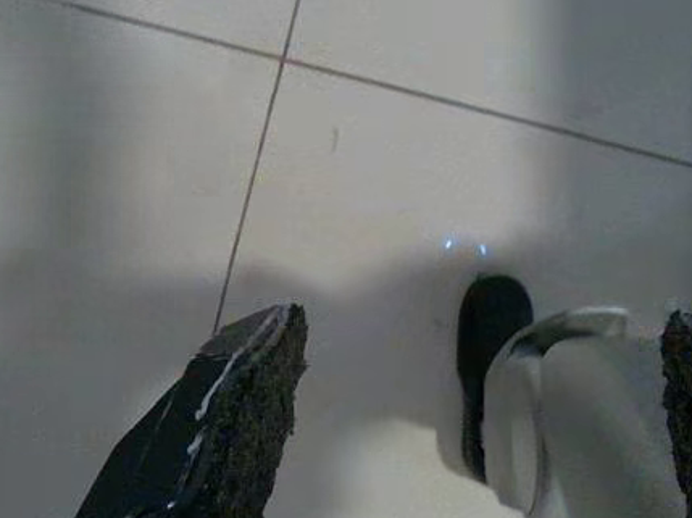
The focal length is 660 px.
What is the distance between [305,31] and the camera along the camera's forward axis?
2.007 ft

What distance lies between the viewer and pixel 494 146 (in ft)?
1.987

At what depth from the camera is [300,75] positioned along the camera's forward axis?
0.614 metres

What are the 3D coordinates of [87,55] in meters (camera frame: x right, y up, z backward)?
(-0.245, 0.194, -0.624)

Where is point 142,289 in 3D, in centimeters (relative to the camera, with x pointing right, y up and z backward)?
(-19.1, -2.8, -63.2)

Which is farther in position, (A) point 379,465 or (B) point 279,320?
(A) point 379,465

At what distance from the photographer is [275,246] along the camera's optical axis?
623 mm

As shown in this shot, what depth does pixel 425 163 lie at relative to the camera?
61.0 cm

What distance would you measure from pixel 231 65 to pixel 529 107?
286mm

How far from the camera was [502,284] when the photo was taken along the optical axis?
605 mm

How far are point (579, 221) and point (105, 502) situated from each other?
58.8cm

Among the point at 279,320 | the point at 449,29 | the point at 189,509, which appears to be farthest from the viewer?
the point at 449,29

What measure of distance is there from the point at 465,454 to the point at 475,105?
32.8 centimetres

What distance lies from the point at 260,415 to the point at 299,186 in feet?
1.741

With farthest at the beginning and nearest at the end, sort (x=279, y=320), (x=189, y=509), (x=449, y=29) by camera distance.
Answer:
(x=449, y=29) → (x=279, y=320) → (x=189, y=509)

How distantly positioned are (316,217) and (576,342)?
38.2 centimetres

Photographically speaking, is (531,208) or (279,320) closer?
(279,320)

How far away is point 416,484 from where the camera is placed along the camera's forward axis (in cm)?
62.1

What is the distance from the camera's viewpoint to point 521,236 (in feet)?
1.994

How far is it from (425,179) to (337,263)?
114 mm

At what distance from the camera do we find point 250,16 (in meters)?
0.614

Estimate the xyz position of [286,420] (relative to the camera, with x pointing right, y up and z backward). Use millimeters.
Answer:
(-10, -27, -113)
